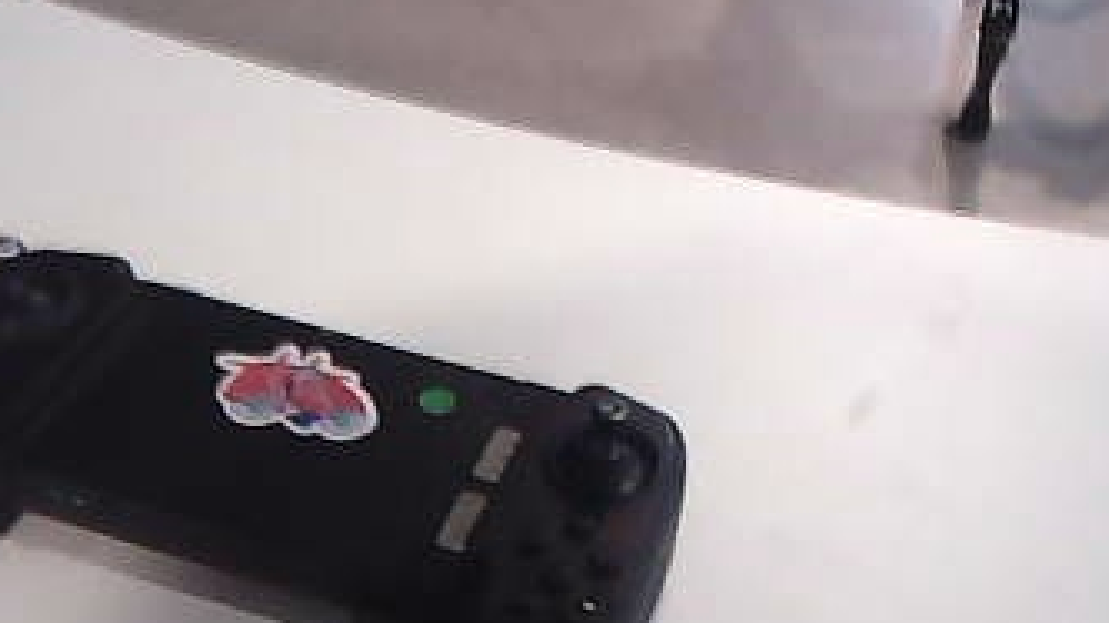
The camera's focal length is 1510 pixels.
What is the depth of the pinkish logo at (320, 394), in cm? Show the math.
Physical size ≈ 4.4 cm
Edges: (221, 376), (375, 404)
Size in pixels = sqrt((375 - 221)^2 + (404 - 376)^2) = 157 px
Depth = focal length * physical size / size in pixels = 1510 * 4.4 / 157 = 42.3 cm
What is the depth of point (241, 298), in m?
0.49
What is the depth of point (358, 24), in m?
1.97
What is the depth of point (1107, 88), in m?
1.96
